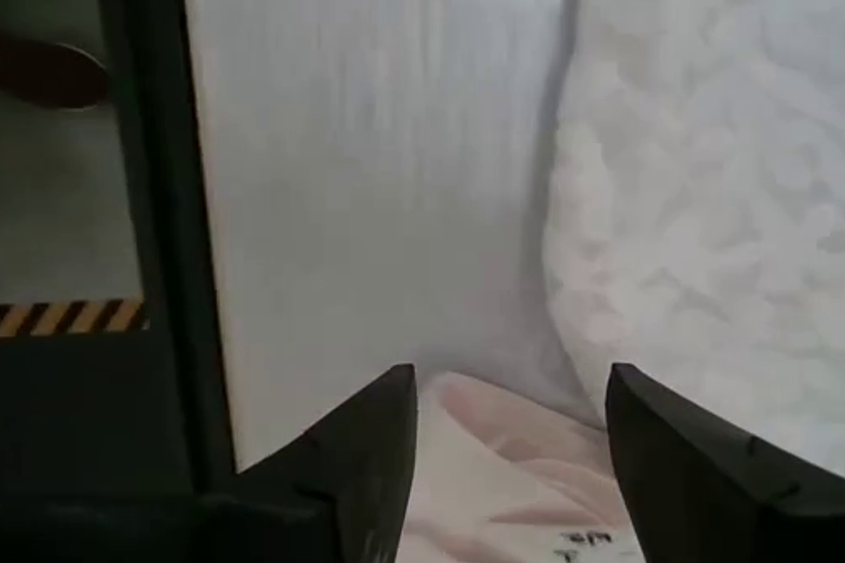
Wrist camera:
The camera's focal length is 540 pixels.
left shift needed to align gripper with the white garment located at (769, 224)?
No
If we only count the gripper's forward direction, how far is the cloth located at (514, 453) from the fingertips? Answer in mm. Tell me briefly.
The cloth located at (514, 453): 38 mm.
How far do you have to raise or lower the gripper, in its own frame, to point straight at the cloth located at (514, 453)? Answer in mm. Tell me briefly.
Around 44 mm down, I think.
My hand camera: how far up or down to the white garment located at (769, 224) from my aim? Answer in mm. Tell me briefly.
I'd say 20 mm up.
Would the white garment located at (769, 224) remain out ahead of the end effector after it moves 42 mm forward?
Yes
